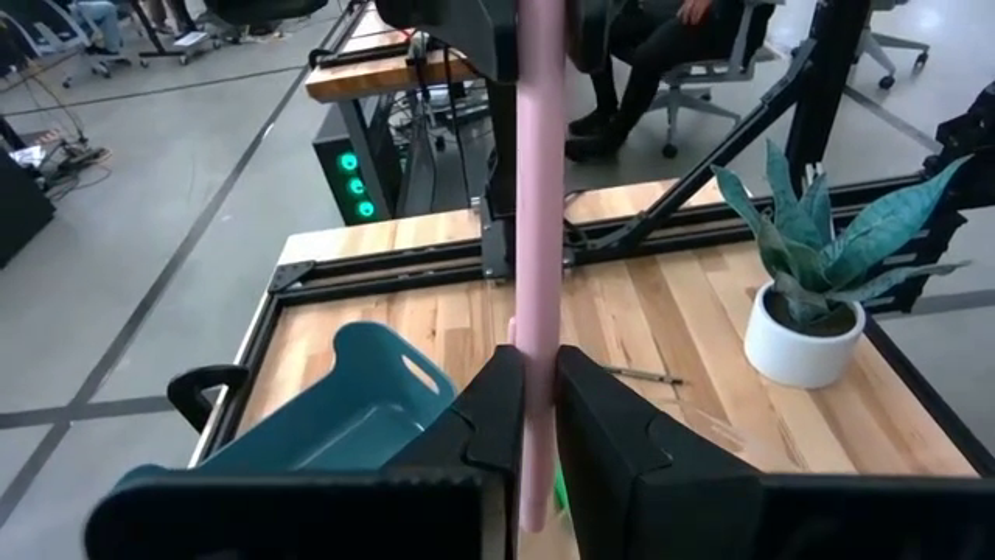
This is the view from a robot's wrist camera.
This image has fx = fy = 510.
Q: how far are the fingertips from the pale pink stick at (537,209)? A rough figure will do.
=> Around 0.04 m to the pale pink stick at (537,209).
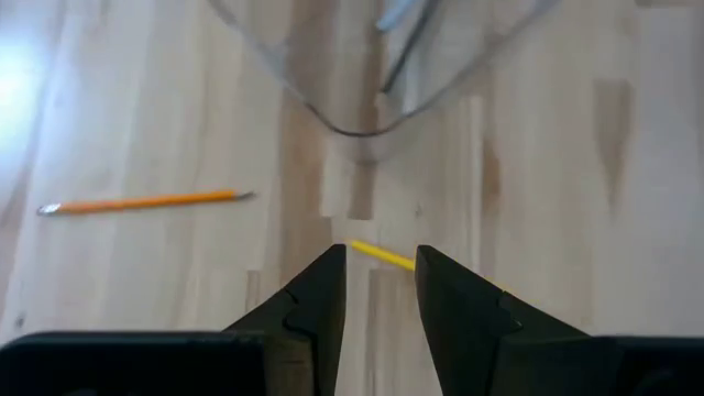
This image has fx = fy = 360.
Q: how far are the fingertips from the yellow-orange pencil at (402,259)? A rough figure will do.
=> Around 0.19 m to the yellow-orange pencil at (402,259).
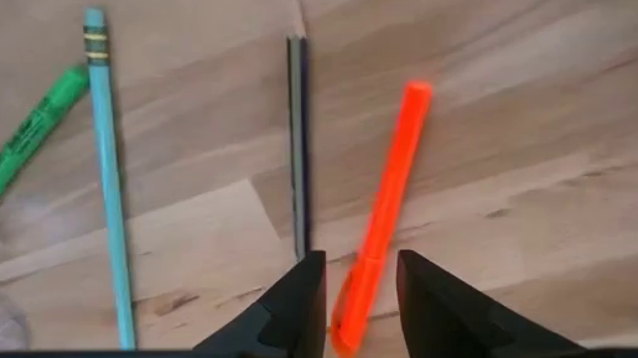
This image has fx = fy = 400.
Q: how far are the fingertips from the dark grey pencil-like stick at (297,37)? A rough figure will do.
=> Around 0.09 m to the dark grey pencil-like stick at (297,37).
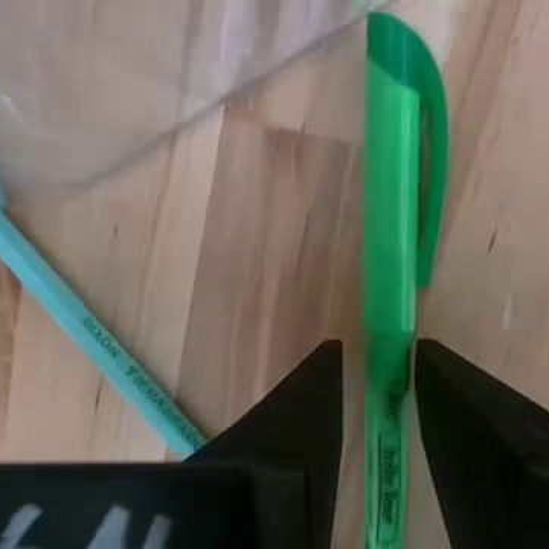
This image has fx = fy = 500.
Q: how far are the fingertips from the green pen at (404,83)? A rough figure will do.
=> Around 0.06 m to the green pen at (404,83).
